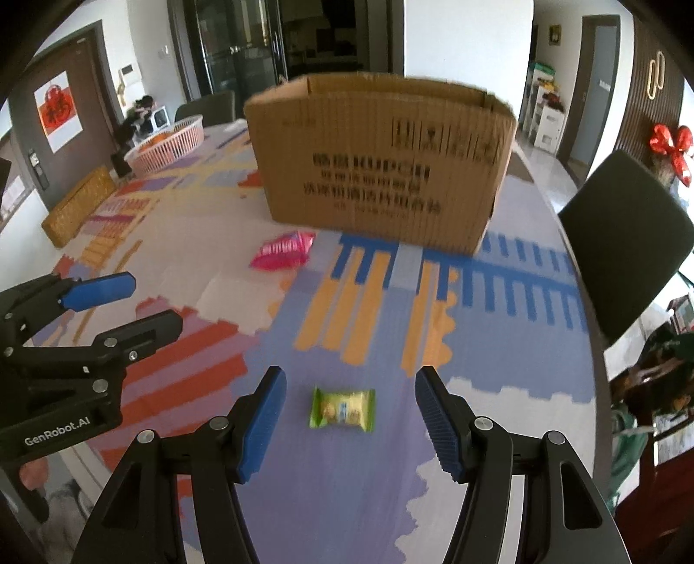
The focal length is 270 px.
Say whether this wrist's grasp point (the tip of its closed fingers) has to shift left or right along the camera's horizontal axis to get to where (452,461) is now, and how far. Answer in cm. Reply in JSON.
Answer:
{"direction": "right", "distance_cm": 3.0}

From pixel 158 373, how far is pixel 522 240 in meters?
0.417

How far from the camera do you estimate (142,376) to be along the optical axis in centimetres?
19.2

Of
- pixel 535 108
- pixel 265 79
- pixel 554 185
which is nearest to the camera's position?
pixel 265 79

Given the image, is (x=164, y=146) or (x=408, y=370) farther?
(x=164, y=146)

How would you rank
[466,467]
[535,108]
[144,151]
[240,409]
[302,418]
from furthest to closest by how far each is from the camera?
[535,108] → [144,151] → [302,418] → [240,409] → [466,467]

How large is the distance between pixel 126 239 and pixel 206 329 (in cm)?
30.0

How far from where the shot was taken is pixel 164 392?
7.23 inches

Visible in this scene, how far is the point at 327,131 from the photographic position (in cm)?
18.7

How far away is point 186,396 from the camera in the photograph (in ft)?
0.602

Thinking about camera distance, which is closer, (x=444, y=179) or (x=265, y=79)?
(x=444, y=179)

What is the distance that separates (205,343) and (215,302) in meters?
0.045

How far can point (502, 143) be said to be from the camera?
14.8cm

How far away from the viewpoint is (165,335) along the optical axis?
4.50 inches

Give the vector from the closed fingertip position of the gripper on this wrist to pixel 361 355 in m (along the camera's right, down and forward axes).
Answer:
(0.007, 0.007, 0.072)

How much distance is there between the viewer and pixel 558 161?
217.2 centimetres

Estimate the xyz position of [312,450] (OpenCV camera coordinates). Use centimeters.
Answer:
(-2.6, 10.3, 16.1)

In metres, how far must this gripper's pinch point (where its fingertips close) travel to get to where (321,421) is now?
0.059

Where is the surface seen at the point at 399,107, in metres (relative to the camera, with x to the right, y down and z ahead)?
(0.035, -0.138, 0.154)

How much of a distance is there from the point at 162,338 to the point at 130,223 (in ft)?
1.412

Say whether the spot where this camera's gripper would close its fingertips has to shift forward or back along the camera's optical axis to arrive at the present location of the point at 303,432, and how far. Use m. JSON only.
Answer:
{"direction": "forward", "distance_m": 0.039}

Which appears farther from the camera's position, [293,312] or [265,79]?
[265,79]

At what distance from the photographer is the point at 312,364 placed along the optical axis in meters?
0.200

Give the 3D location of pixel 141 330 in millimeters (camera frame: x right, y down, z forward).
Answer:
(-101, 15, 99)

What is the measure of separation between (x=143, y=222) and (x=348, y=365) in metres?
0.431

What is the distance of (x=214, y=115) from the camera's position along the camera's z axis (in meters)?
0.691

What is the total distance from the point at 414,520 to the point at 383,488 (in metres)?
0.033
